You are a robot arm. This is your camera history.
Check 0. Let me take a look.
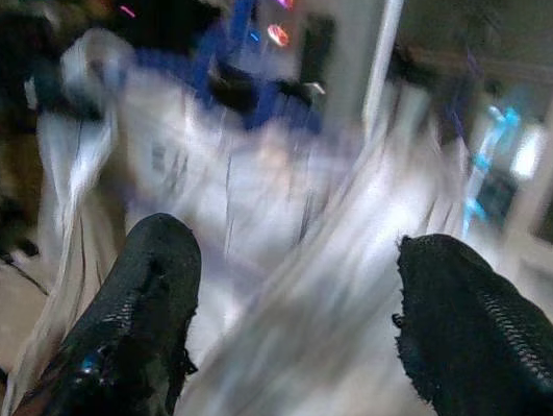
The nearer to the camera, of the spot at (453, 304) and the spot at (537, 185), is the spot at (453, 304).
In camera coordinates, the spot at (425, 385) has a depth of 8 centimeters.
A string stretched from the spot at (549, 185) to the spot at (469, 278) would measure 104 centimeters.
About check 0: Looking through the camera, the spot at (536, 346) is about 6 centimeters away.
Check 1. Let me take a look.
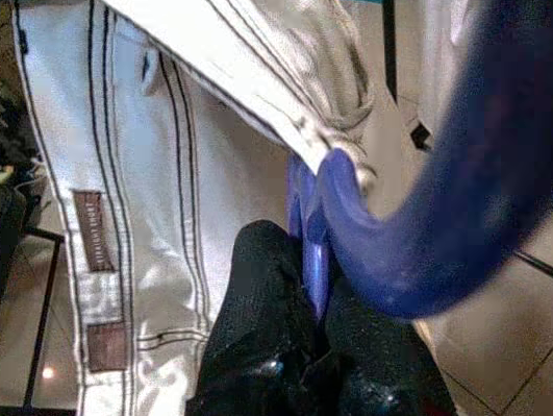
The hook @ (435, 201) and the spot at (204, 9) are 7 centimeters apart.
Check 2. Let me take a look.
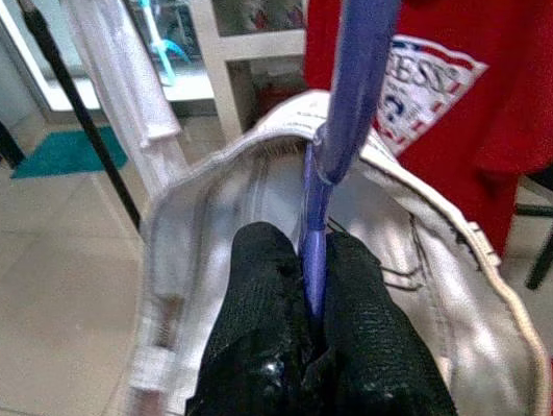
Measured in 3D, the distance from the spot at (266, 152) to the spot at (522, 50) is 44 centimeters.
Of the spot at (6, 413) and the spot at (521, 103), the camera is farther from the spot at (6, 413).
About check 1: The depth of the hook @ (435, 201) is 6 centimeters.
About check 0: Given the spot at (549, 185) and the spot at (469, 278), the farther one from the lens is the spot at (549, 185).
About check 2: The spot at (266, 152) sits 11 centimeters from the camera.
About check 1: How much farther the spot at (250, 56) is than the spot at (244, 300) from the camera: 2 centimeters.
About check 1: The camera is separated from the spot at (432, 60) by 63 centimeters.
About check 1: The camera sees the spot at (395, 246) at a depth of 6 centimeters.
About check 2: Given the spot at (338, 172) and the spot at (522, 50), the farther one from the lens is the spot at (522, 50).
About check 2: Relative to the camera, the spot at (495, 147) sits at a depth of 51 centimeters.
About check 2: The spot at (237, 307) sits 7 centimeters from the camera.
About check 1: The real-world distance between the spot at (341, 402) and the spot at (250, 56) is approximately 7 centimeters.
